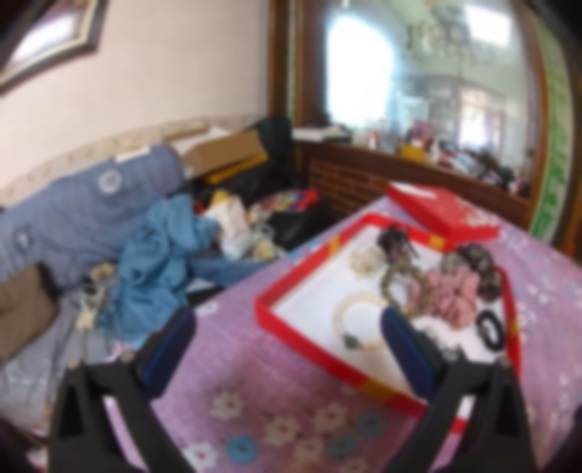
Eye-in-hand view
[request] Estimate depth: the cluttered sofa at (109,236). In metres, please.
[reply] ~0.764 meters
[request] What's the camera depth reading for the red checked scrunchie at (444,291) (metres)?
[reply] ~0.187 meters
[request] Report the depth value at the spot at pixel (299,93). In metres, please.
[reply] ~1.042 meters
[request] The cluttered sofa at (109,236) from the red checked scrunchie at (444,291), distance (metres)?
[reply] ~1.127 meters
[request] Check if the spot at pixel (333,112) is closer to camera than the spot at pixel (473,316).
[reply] no
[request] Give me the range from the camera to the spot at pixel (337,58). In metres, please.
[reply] ~0.948 meters
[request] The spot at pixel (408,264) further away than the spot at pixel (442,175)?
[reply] no
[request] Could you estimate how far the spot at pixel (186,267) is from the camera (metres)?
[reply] ~0.704 meters
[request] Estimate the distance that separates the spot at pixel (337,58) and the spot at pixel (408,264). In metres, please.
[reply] ~1.329 meters
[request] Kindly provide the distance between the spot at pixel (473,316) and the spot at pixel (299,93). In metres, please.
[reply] ~1.274 meters
